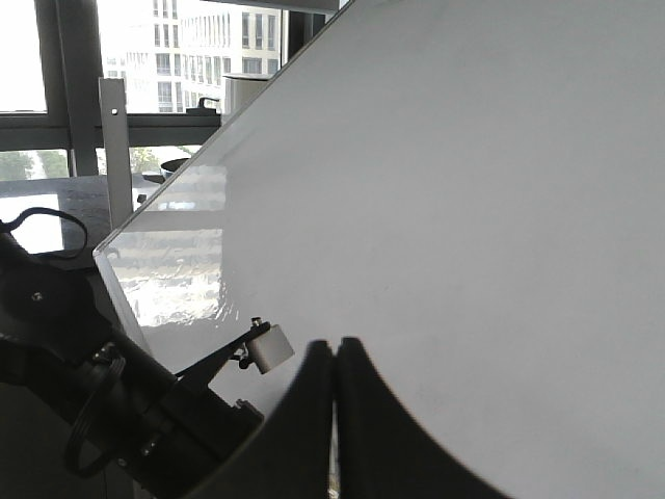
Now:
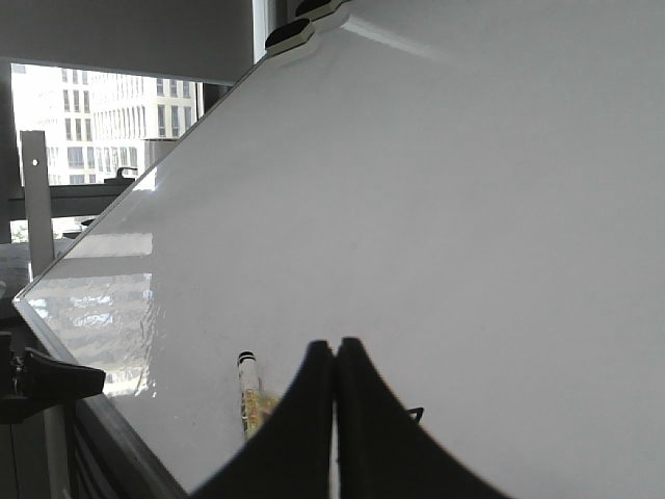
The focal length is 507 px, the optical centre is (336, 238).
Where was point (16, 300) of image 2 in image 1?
[96, 253]
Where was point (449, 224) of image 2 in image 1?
[600, 286]
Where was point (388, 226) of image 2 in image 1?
[510, 267]
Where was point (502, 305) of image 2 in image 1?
out of view
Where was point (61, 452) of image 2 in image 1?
hidden
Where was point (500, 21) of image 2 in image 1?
out of view
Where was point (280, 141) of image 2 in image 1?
[374, 111]
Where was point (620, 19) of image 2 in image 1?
out of view
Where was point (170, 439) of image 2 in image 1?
hidden
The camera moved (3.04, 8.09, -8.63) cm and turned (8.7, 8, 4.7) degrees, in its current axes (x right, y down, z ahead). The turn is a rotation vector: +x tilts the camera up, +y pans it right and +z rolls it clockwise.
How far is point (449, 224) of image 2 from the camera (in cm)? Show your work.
Same point in image 1: (600, 286)
Lens distortion: small
Without the rotation = (600, 286) rotated by (-8.7, -8, -4.7) degrees = (526, 342)
Disparity in y = 342 - 224 = 118 px
Pixels from centre = 342 - 238 = 104 px
Depth = (focal length × move down - pixels from centre × move ahead) / disparity = (507 × 8.09 - 104 × (-8.63)) / 118 = (4101.63 - (-897.52)) / 118 = 4999.15 / 118 = 42.4 cm
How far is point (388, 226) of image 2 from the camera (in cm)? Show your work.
Same point in image 1: (510, 267)
Lens distortion: small
Without the rotation = (510, 267) rotated by (-8.7, -8, -4.7) degrees = (441, 332)
Disparity in y = 332 - 226 = 106 px
Pixels from centre = 332 - 238 = 94 px
Depth = (focal length × move down - pixels from centre × move ahead) / disparity = (507 × 8.09 - 94 × (-8.63)) / 106 = (4101.63 - (-811.22)) / 106 = 4912.85 / 106 = 46.3 cm
